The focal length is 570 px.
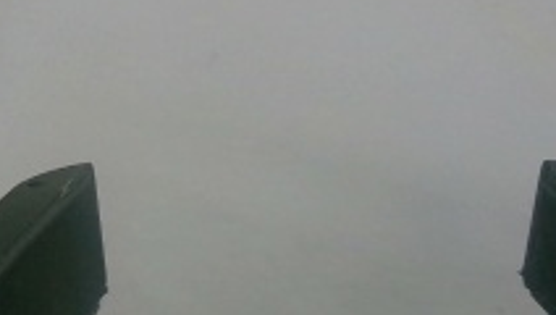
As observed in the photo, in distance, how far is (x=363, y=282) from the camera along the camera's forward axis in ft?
0.541

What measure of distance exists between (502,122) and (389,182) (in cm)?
5.1

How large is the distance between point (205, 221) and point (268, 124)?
0.046m

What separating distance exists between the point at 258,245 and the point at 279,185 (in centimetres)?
2.4

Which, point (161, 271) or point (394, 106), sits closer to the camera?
point (161, 271)

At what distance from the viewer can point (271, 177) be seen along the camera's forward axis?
0.190 metres

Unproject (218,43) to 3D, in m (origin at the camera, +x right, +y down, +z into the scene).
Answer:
(-0.024, -0.045, 0.233)

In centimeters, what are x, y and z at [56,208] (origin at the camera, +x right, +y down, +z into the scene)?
(-3.2, 0.7, 8.2)

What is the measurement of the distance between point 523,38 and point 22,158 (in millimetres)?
196

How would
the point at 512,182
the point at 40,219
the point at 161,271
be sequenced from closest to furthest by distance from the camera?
1. the point at 40,219
2. the point at 161,271
3. the point at 512,182

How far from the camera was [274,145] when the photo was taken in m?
0.198

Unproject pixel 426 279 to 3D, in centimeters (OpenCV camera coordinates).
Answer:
(4.3, 3.6, 16.5)

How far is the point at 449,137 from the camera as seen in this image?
0.656 ft

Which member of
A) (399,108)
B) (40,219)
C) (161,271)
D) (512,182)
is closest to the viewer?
(40,219)

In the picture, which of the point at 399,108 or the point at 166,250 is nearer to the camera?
the point at 166,250

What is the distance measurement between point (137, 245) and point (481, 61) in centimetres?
14.7

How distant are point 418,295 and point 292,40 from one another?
0.118 meters

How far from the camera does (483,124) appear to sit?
204 millimetres

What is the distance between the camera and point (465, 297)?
0.161 m

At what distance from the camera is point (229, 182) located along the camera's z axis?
0.189m

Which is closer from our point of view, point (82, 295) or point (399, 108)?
point (82, 295)

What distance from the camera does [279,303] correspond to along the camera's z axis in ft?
0.527

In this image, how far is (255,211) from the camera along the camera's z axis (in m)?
0.181
